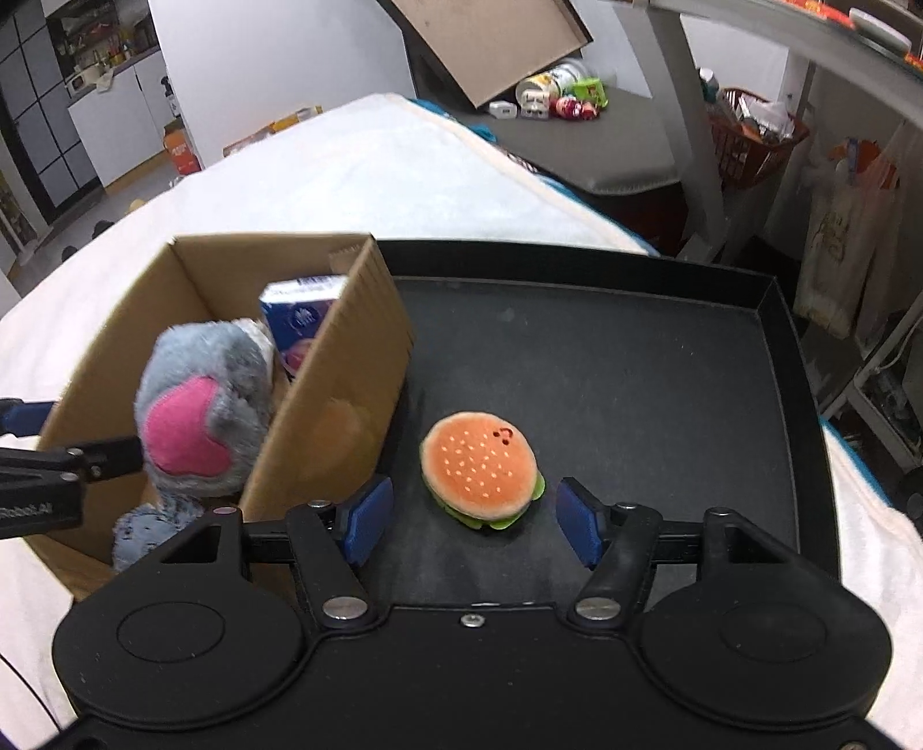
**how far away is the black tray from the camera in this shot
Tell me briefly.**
It's 25.4 centimetres away.

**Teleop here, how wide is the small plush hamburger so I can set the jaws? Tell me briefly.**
Somewhere near 5.9 centimetres.

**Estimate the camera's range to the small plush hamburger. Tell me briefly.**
The small plush hamburger sits about 18.9 centimetres away.

